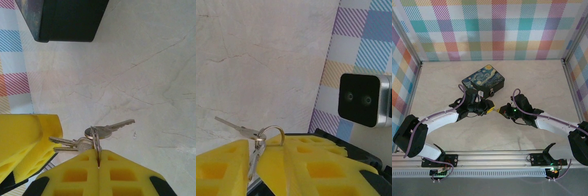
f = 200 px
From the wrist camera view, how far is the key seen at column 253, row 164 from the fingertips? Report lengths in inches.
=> Approx. 1.5 inches
